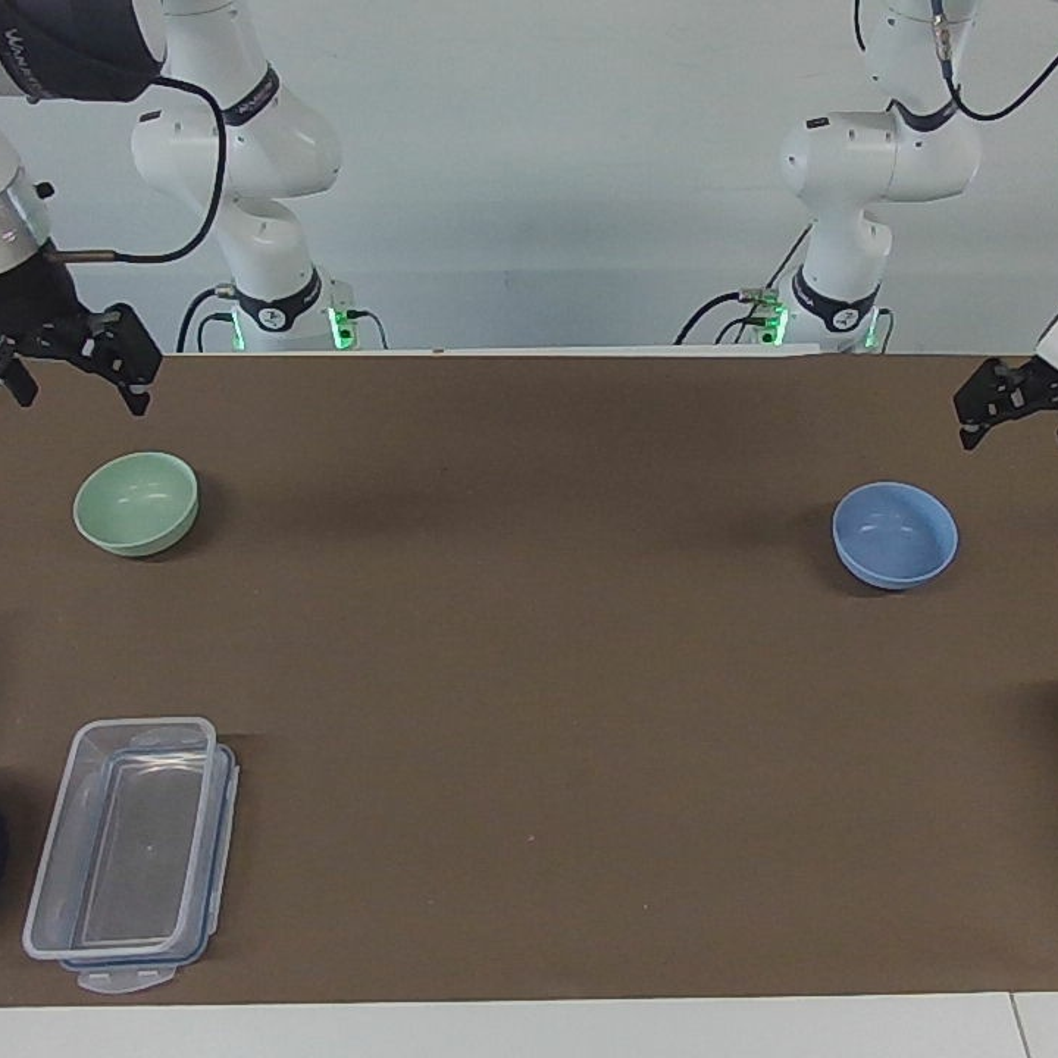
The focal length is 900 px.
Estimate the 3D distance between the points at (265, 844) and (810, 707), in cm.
56.4
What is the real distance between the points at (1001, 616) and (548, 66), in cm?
116.1
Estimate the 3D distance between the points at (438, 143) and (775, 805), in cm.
131.7
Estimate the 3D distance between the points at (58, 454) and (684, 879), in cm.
90.3
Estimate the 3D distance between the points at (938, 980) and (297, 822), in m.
0.60
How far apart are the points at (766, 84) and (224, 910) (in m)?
1.52
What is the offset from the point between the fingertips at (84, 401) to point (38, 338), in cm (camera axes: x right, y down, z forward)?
0.9, -3.4, -7.9
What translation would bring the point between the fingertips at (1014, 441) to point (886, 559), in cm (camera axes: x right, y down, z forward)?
-3.2, 11.4, 23.3
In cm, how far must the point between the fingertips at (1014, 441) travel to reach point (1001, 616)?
28.0
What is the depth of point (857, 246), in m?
1.21
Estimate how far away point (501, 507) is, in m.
1.10
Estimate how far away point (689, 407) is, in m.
1.20
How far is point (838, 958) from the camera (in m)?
0.81
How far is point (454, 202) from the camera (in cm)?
175.9
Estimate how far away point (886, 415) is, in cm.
119.2
